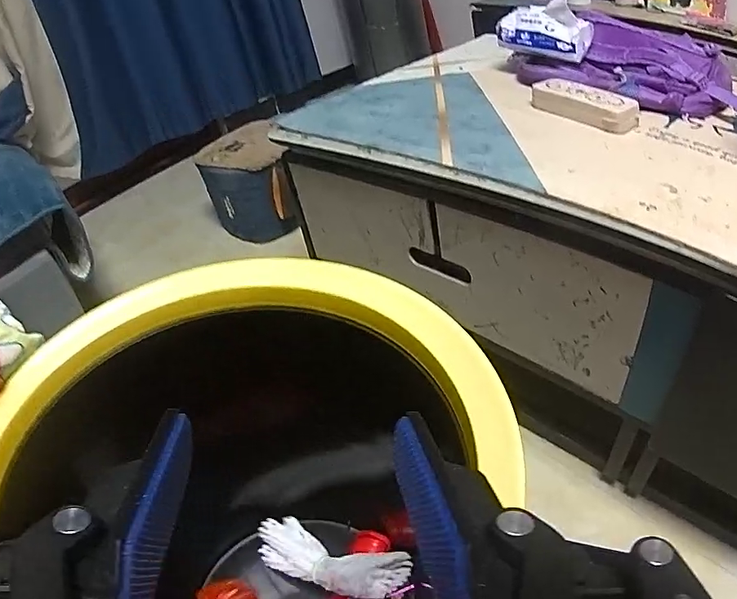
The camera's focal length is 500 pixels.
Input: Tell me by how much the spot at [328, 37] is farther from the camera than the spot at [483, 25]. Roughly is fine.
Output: 0.6 metres
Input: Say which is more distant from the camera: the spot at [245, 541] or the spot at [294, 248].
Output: the spot at [294, 248]
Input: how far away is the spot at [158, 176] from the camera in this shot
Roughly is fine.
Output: 1.9 metres
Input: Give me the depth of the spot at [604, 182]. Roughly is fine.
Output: 0.5 metres
